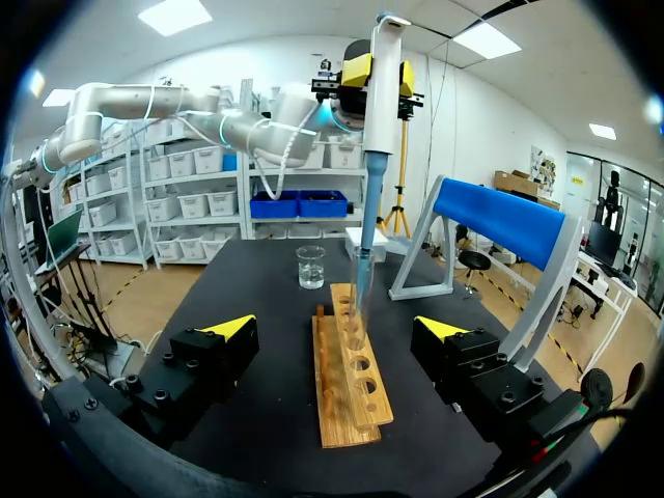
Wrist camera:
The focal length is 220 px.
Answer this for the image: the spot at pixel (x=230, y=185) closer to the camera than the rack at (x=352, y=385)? no
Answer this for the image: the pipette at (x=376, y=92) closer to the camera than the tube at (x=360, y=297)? yes
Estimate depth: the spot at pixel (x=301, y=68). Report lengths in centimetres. around 181.3 cm
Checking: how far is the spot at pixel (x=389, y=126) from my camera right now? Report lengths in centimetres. around 14.0 cm
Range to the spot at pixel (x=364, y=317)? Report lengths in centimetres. around 22.0 cm
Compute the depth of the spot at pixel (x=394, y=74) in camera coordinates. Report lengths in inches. around 4.9 in
